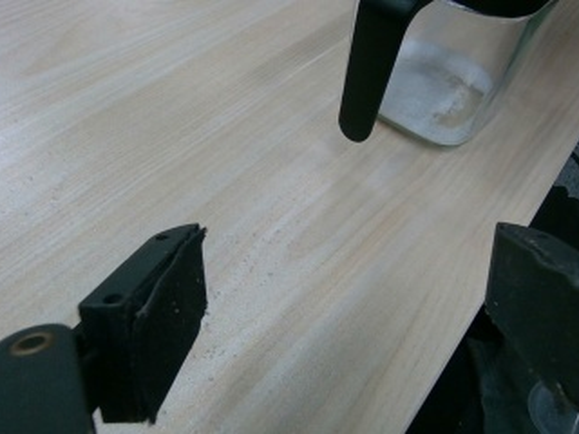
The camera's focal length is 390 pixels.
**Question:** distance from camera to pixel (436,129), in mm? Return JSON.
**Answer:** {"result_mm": 174}

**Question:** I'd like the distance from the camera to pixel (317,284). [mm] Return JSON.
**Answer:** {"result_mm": 145}

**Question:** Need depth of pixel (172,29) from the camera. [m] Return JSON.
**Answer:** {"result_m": 0.236}

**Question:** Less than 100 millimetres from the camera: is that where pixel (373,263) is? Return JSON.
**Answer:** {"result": false}

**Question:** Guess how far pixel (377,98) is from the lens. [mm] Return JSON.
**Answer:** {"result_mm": 143}

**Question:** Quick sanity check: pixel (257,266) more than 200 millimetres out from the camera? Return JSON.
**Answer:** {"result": false}

